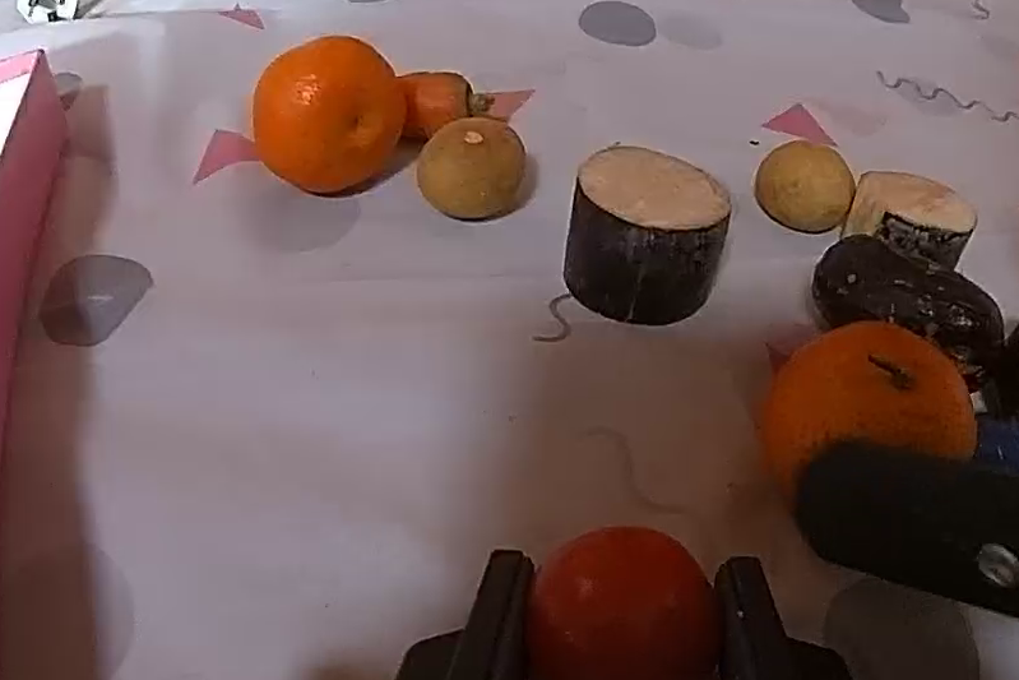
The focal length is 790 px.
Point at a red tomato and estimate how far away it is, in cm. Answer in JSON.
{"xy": [624, 638], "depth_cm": 9.9}
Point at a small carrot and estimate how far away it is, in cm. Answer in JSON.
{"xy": [439, 98], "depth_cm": 20.3}
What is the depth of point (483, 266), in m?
0.180
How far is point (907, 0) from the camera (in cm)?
33.2
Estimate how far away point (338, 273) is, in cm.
17.1
